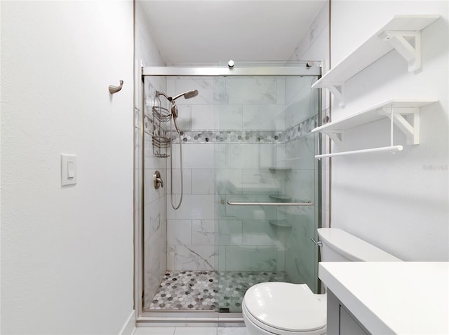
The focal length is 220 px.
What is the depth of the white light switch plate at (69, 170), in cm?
84.8
